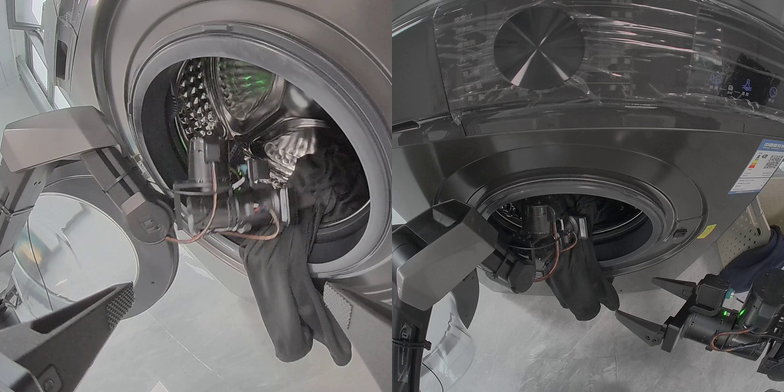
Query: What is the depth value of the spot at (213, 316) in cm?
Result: 54.3 cm
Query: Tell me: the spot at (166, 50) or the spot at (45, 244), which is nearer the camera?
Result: the spot at (166, 50)
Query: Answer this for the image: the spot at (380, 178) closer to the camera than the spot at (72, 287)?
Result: yes
